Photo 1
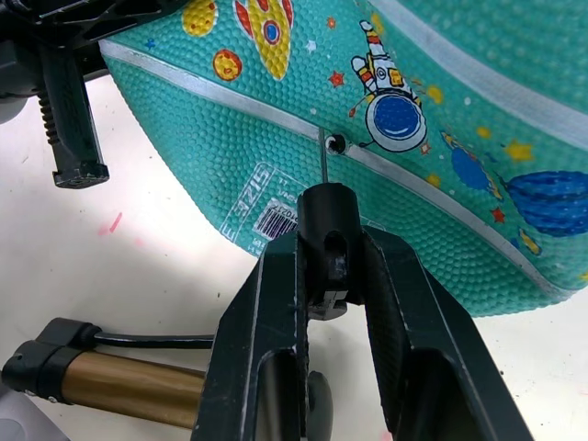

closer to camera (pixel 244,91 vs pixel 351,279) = pixel 351,279
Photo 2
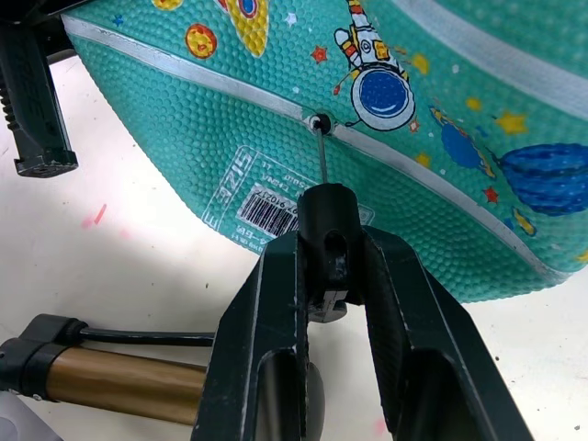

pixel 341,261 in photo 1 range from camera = 3.5 inches
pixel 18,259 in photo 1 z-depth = 10.7 inches
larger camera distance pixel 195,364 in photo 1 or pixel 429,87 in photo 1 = pixel 195,364 in photo 1
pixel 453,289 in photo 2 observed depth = 4.2 inches
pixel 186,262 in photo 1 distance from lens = 9.2 inches
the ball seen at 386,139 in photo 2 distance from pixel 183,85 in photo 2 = 2.7 inches
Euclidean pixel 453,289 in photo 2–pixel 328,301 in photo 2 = 1.7 inches
